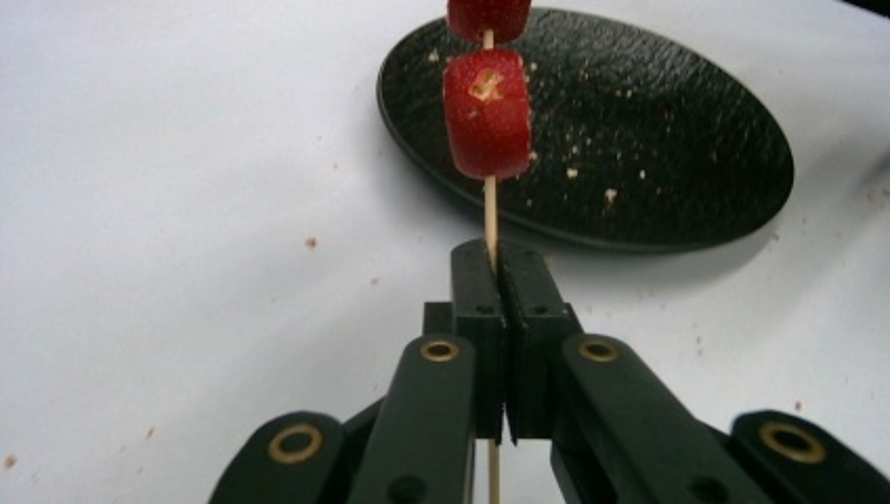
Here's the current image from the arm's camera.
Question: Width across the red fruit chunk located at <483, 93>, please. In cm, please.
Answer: To fit around the red fruit chunk located at <483, 93>, the fingers should spread 1.6 centimeters.

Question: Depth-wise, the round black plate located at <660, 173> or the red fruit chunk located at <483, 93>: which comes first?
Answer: Measured from the camera, the closer of the round black plate located at <660, 173> and the red fruit chunk located at <483, 93> is the red fruit chunk.

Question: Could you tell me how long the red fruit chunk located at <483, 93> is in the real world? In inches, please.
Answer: The span of the red fruit chunk located at <483, 93> along its longest direction is 1.0 inches.

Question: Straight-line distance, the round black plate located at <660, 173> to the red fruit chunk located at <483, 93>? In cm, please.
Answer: The distance separating the round black plate located at <660, 173> and the red fruit chunk located at <483, 93> is roughly 16.5 centimeters.

